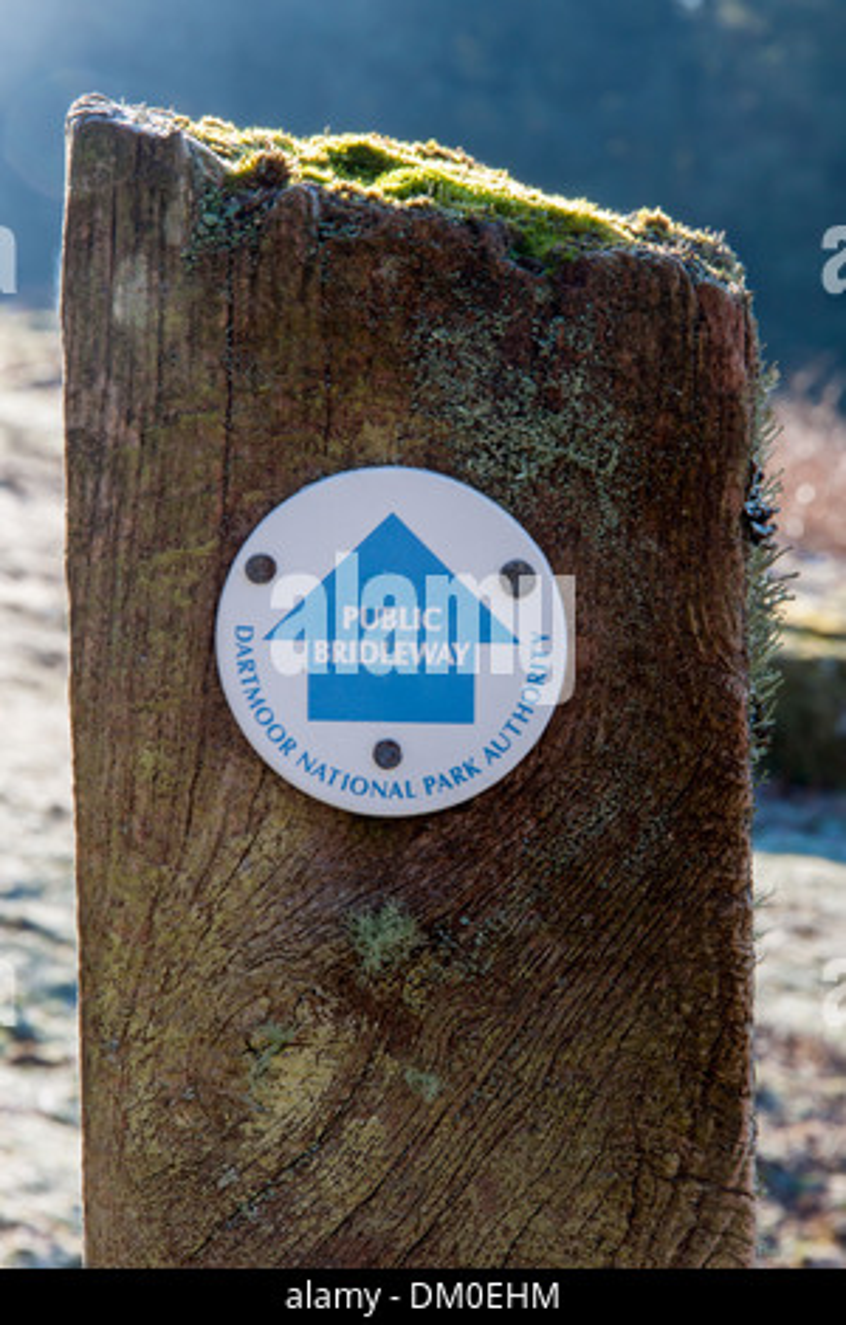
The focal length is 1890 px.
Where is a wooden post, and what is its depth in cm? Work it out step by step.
Position in the image: (494, 895)
Edge pixels: (384, 150), (461, 1267)
Span in pixels = √((461 - 384)² + (1267 - 150)²) = 1120 px
Physical span ≈ 24.5 cm
Distance from the camera = focal length · physical span / span in pixels = 1890 · 24.5 / 1120 = 41.3 cm
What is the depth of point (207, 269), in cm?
40.3
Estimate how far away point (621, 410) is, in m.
0.41
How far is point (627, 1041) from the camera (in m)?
0.42
